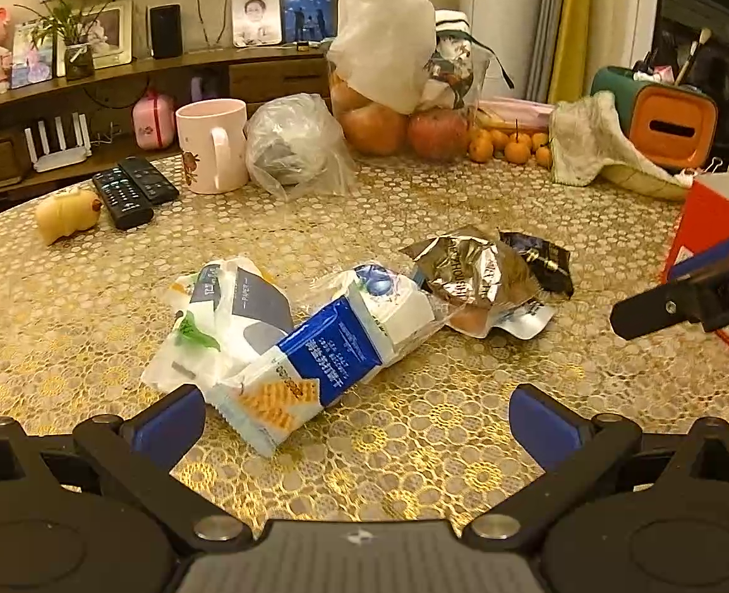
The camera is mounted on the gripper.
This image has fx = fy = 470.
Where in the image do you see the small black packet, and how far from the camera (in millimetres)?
(543, 259), 363 mm
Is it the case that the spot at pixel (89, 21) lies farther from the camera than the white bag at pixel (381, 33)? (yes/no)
yes
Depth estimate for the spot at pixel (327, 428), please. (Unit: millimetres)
262 mm
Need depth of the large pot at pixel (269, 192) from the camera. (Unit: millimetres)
no large pot visible
